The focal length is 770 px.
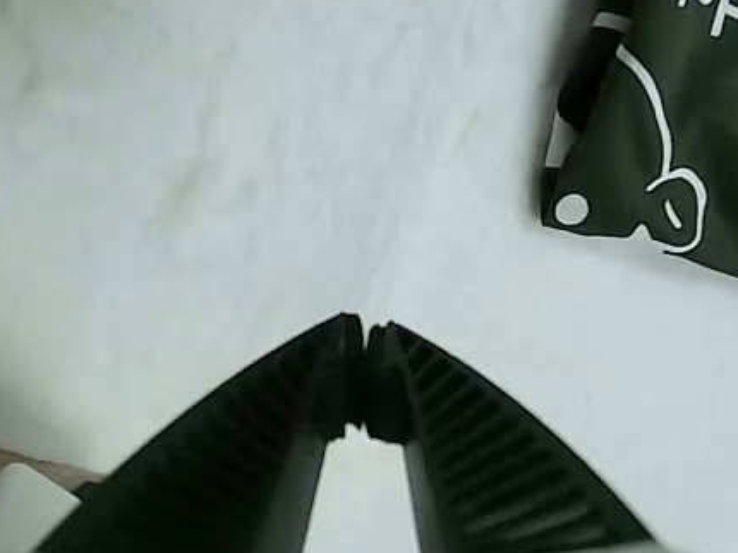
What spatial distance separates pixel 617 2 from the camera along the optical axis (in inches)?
9.13

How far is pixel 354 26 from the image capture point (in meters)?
0.225

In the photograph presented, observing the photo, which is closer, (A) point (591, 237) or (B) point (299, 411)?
(B) point (299, 411)

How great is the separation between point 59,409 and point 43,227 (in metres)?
0.052

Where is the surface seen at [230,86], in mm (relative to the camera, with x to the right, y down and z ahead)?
(-39, -54, 221)

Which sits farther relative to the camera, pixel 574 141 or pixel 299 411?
pixel 574 141

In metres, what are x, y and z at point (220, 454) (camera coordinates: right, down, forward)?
(-0.019, 0.023, 0.103)

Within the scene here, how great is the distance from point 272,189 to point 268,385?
0.389ft

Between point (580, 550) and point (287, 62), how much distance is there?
173 millimetres

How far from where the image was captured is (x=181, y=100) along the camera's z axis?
0.718 ft

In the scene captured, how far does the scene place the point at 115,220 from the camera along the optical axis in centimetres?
22.2

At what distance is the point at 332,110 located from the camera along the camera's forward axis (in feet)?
0.751

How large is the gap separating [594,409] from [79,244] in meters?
0.176

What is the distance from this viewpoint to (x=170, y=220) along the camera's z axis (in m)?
0.225

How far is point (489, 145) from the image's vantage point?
0.242m

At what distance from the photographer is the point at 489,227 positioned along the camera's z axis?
24.8 centimetres

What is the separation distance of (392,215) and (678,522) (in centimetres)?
16.3

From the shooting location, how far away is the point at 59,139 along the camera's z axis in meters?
0.214

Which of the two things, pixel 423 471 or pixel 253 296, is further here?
pixel 253 296

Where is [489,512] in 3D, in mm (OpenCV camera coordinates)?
(14, 27, 90)

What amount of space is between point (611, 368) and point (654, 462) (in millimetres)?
42
